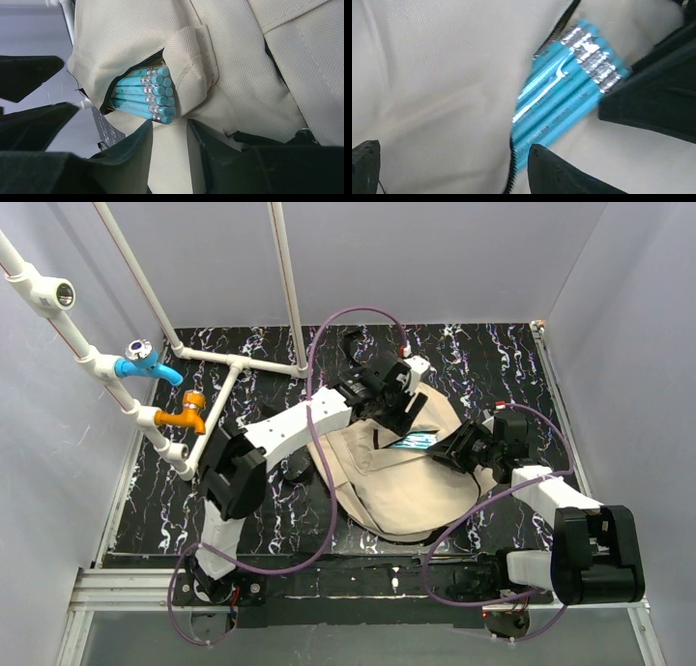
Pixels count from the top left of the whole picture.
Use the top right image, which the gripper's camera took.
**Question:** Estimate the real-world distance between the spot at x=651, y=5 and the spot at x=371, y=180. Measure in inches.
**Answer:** Best guess: 7.6 in.

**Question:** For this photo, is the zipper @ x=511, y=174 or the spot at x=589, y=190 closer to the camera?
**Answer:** The spot at x=589, y=190 is the nearer one.

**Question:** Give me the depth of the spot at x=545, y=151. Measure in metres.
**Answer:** Close to 0.131 m.

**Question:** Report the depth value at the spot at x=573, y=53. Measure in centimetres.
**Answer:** Looks like 19.4 cm.

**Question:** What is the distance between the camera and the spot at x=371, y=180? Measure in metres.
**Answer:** Approximately 0.124 m.

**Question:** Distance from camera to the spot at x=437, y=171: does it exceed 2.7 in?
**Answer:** Yes

